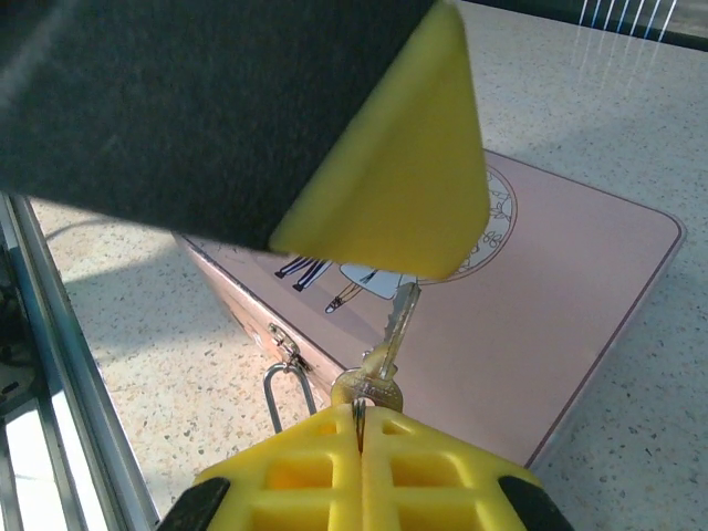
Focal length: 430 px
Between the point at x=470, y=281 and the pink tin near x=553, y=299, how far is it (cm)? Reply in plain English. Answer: The real-world distance between the pink tin near x=553, y=299 and the point at x=470, y=281 is approximately 3.8 cm.
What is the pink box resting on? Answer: a speckled countertop
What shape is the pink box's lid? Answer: rectangular with rounded corners
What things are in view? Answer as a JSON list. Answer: ["pink tin box", "key", "padlock", "yellow gripper fingers", "speckled countertop"]
